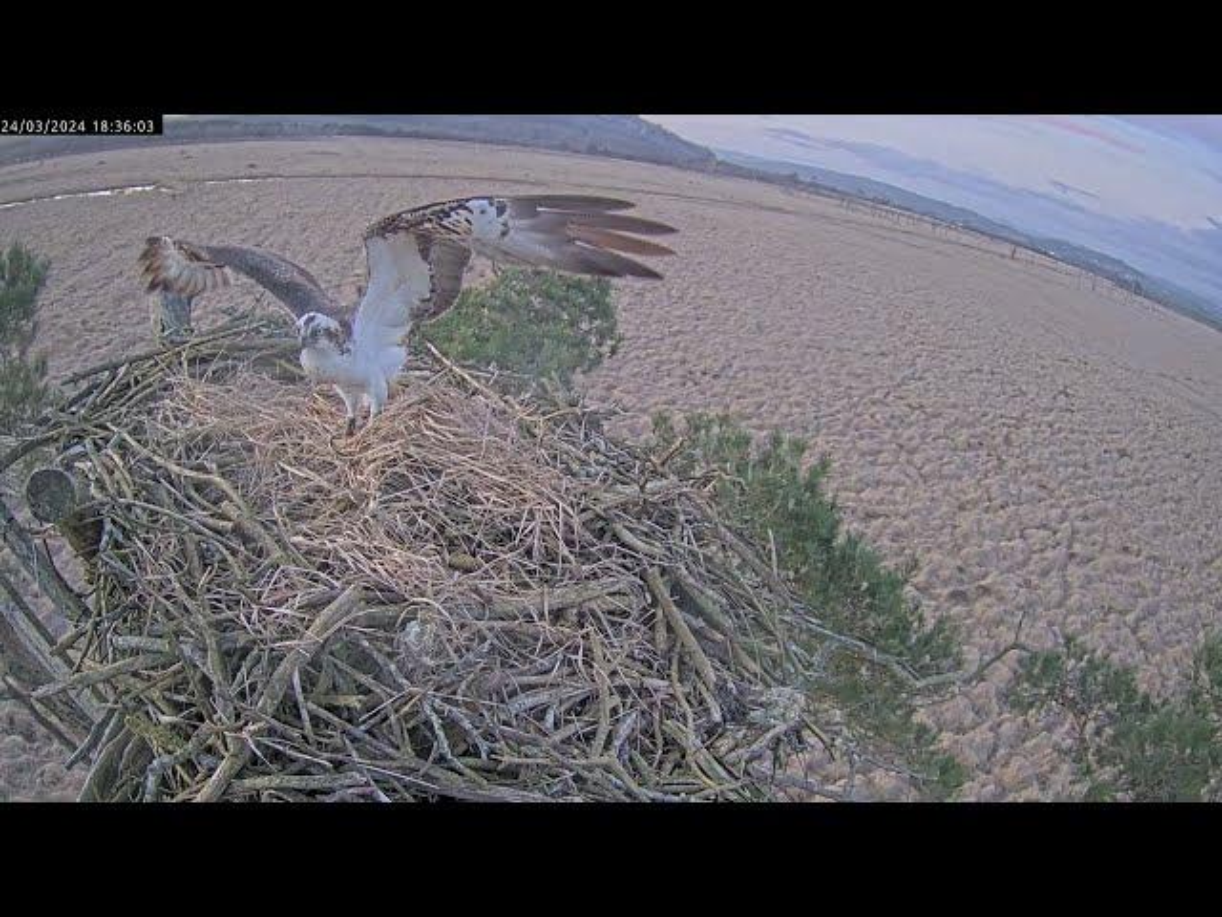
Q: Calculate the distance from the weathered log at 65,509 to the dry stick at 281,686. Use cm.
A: 47 cm.
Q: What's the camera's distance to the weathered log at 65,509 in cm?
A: 188 cm.
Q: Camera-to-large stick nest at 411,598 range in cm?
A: 193 cm.
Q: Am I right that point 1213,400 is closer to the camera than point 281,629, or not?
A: No.
